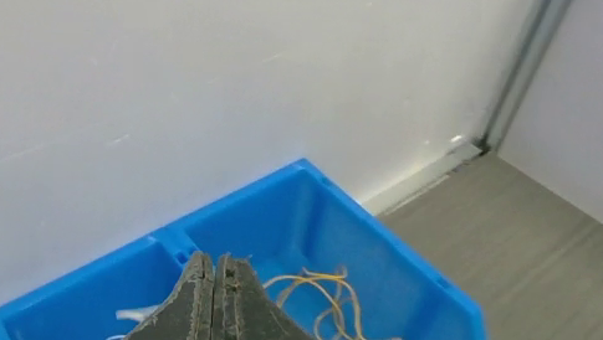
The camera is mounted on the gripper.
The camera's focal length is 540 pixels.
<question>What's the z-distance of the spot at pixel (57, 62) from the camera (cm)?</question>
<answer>29.1</answer>
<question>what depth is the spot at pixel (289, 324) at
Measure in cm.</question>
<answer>9.5</answer>
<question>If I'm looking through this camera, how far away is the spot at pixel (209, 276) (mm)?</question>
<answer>123</answer>
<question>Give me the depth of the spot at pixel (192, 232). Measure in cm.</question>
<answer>44.1</answer>
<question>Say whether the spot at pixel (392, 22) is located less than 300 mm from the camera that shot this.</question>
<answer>No</answer>
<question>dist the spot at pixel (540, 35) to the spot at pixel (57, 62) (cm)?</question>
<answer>55.4</answer>
